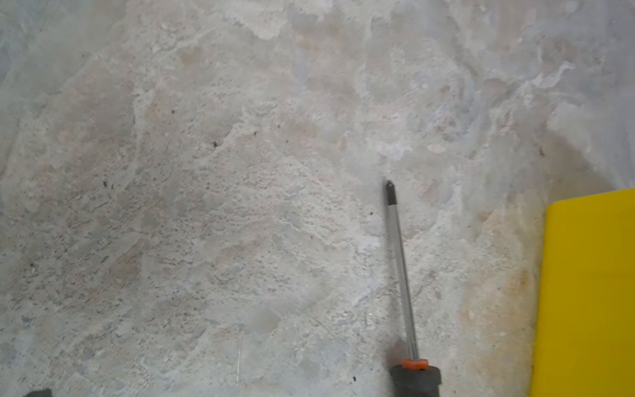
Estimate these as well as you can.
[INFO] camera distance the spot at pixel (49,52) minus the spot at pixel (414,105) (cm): -15
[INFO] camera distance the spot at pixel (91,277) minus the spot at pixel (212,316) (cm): -3
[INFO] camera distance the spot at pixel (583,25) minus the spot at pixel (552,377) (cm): 20
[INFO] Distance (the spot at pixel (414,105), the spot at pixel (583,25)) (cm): 33
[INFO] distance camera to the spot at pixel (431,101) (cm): 30
